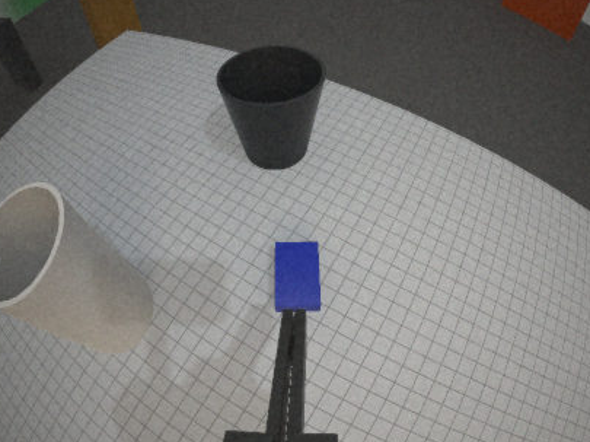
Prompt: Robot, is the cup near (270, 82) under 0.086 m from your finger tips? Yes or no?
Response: No

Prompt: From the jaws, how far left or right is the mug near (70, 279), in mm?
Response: Left by 105 mm

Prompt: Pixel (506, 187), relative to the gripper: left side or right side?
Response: Right

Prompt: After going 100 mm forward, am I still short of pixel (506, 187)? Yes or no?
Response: Yes

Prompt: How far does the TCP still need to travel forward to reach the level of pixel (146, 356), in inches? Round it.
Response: About 1 in

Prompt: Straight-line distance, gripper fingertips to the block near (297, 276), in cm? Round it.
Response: About 6 cm

